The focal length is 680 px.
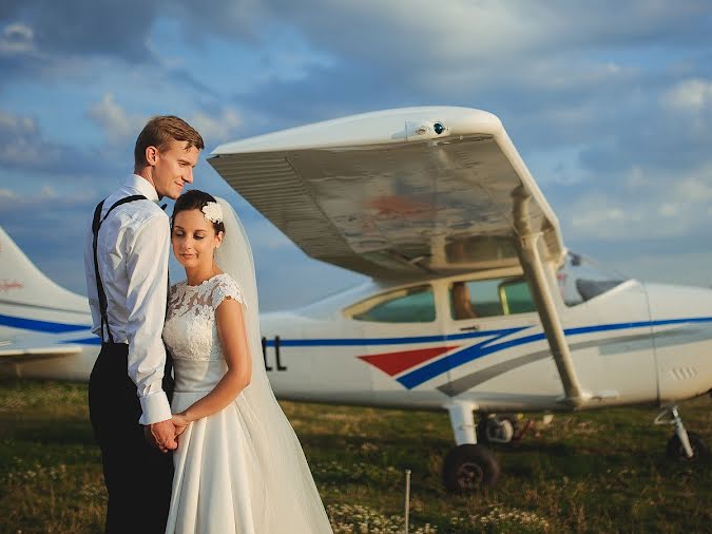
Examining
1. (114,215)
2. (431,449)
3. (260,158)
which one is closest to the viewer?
(114,215)

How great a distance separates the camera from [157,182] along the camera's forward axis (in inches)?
99.8

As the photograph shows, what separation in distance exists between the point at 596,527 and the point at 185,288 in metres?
3.51

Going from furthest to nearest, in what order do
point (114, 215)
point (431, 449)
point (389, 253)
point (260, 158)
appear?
1. point (431, 449)
2. point (389, 253)
3. point (260, 158)
4. point (114, 215)

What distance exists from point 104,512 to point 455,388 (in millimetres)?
3387

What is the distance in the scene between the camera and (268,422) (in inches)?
106

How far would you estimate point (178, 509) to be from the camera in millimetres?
2433

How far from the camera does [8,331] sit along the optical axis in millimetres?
8434

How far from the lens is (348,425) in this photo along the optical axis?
10393mm

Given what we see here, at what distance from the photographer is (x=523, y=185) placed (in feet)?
14.8

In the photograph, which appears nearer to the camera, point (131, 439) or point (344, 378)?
point (131, 439)

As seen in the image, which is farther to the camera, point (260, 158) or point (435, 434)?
point (435, 434)

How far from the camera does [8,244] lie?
865cm

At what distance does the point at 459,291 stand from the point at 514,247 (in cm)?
109

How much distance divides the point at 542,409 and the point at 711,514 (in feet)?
6.89

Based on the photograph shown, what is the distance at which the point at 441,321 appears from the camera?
694cm

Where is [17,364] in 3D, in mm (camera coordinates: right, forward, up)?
(-4058, 8197, -1169)

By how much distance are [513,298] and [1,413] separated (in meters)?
9.93

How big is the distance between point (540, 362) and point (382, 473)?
1885 mm

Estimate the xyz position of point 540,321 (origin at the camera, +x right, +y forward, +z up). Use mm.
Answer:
(1727, 6340, -508)

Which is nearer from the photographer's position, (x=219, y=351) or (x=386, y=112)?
(x=219, y=351)

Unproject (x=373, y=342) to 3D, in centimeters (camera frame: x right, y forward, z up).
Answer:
(19, 714, -79)

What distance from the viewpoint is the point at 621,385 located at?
21.6ft
